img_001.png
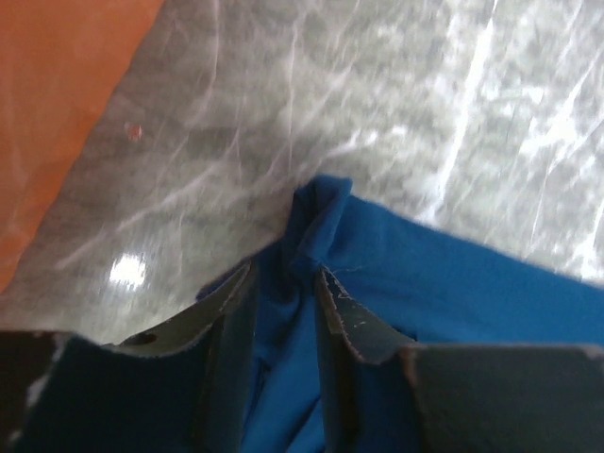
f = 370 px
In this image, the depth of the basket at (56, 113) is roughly 14.4cm.
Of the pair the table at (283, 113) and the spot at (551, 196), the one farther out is the spot at (551, 196).
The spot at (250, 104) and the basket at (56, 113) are 7.6cm apart.
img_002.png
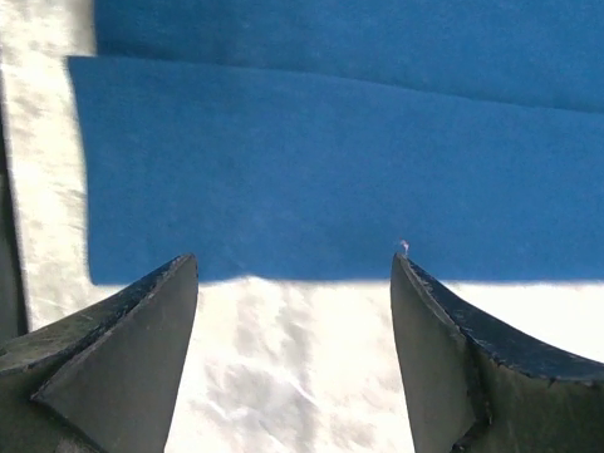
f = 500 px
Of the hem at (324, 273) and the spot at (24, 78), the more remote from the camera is the hem at (324, 273).
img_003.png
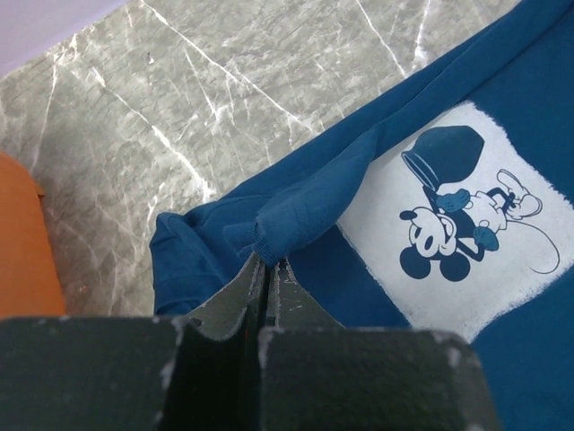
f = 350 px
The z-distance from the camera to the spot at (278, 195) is 31.9cm.
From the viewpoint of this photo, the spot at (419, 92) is 34.2cm away.
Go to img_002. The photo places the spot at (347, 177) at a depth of 22.1cm.
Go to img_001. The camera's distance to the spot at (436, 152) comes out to 18.5cm.
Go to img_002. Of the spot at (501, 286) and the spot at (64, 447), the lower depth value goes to the spot at (64, 447).
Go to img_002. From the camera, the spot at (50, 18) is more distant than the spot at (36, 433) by 12.6cm.
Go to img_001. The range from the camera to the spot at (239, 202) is 16.7cm.
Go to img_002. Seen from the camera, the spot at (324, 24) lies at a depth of 20.5cm.
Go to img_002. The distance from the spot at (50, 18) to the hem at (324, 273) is 15.6cm.
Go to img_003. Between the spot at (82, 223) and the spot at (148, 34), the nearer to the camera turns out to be the spot at (82, 223).
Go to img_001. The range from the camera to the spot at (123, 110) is 14.9cm.
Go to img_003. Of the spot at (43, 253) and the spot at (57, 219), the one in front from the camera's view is the spot at (43, 253).
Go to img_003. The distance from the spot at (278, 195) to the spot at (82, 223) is 19.3cm.
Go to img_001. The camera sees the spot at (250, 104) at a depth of 16.0cm.
